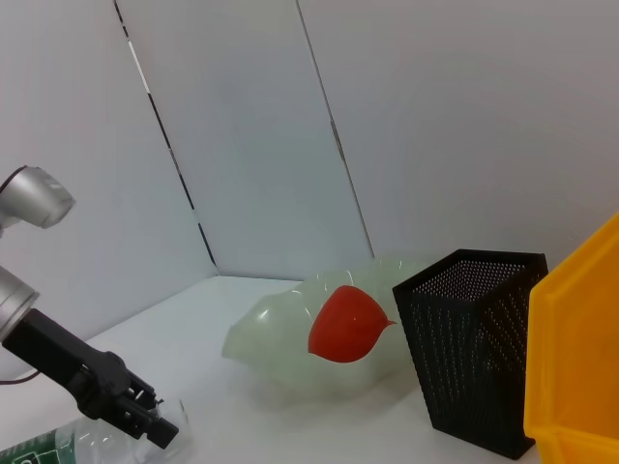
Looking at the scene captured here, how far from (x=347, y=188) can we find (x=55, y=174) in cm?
45.0

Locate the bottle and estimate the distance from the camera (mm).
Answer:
[59, 446], 443 mm

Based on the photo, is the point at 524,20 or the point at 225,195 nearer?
the point at 524,20

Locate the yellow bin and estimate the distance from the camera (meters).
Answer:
(576, 367), 0.310 meters

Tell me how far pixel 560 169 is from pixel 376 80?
204 mm

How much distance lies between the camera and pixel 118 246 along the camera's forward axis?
0.919 metres

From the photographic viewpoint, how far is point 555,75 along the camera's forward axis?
457 millimetres

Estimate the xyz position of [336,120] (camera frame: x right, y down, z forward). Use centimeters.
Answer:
(2.3, -12.7, 66.0)

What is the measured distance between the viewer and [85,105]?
885 millimetres

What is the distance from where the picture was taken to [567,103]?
458mm

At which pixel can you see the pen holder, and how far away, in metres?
[479, 349], 0.351 metres

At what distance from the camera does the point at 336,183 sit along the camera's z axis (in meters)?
0.700

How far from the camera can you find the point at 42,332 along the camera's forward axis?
0.439 metres

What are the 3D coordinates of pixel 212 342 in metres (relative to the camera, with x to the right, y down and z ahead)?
(-0.127, 0.134, 0.719)

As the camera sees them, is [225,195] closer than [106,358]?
No

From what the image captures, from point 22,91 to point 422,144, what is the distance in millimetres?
584

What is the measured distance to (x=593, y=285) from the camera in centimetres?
32.8

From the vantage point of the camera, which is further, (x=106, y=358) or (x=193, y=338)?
(x=193, y=338)

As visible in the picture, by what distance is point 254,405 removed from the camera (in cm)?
53.7

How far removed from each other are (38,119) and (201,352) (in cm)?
42.6
